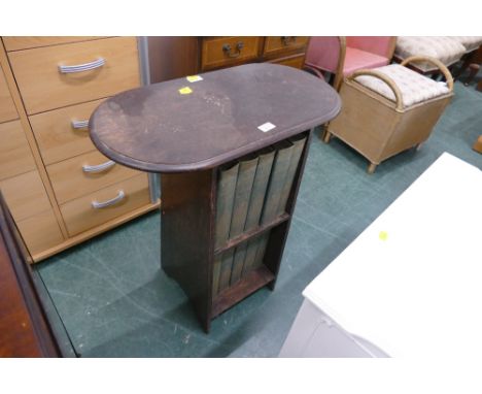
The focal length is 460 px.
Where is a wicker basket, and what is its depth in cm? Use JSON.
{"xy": [385, 117], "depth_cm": 196.0}
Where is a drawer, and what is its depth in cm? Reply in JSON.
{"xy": [76, 83], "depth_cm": 129.1}
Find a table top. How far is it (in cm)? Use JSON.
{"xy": [210, 117], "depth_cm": 109.9}
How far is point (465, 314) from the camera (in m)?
0.995
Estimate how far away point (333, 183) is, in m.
2.061
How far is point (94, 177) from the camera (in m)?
1.493
